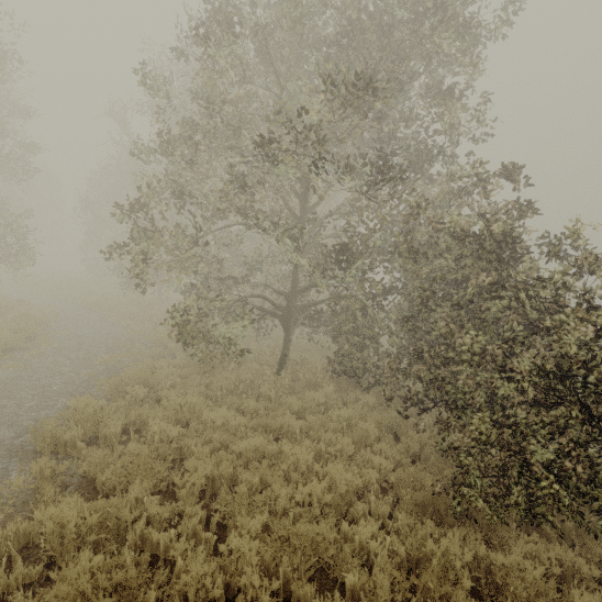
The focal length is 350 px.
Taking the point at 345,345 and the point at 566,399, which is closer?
the point at 566,399

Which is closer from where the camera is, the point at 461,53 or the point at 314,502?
the point at 314,502

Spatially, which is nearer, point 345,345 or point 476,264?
point 476,264

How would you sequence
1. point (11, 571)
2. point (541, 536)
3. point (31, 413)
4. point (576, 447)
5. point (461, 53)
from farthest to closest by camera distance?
1. point (461, 53)
2. point (31, 413)
3. point (541, 536)
4. point (576, 447)
5. point (11, 571)

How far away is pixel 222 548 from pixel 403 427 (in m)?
5.63

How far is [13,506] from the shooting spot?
4828mm

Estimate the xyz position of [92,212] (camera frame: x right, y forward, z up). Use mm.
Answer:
(-16075, 26943, 6837)

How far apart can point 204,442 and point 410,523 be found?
3.89 m

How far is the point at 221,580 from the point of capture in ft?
13.0

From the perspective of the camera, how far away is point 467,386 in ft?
18.6

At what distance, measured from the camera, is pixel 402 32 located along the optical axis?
8.25 m

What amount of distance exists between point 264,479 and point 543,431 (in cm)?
414

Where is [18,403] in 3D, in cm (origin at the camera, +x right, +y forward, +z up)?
(-618, 771, -224)

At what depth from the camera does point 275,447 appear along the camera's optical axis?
6.85 m

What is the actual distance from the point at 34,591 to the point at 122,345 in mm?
10482

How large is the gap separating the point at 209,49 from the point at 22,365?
9.65 metres

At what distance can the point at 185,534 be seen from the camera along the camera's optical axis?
4.28 m

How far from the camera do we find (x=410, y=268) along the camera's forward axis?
743 cm

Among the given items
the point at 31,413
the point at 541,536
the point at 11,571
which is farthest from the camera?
the point at 31,413

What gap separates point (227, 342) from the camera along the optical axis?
30.6ft

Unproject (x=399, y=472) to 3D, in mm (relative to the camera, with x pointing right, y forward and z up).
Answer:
(1707, 6179, -2983)

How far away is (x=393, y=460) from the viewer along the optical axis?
23.1 ft
